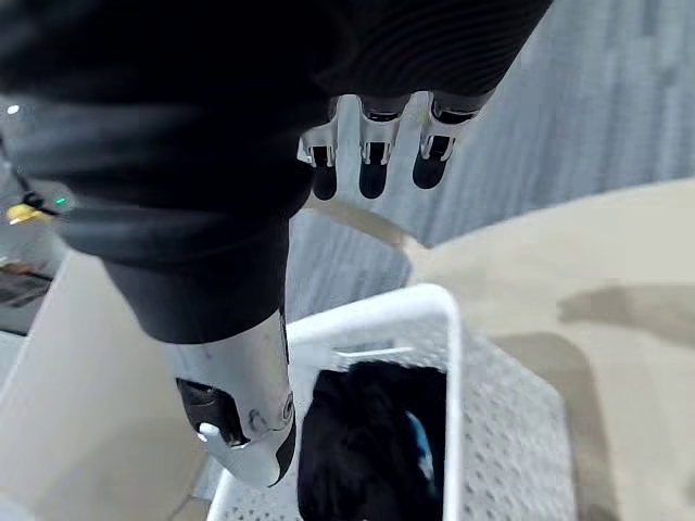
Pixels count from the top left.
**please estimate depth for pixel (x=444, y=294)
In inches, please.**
7.8

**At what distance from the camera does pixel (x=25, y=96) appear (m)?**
0.042

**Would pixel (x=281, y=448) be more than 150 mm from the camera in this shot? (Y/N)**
N

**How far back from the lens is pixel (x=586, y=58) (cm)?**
75.1

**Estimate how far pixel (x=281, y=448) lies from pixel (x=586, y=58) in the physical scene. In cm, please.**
103.9

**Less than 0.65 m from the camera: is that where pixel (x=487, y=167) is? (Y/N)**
N

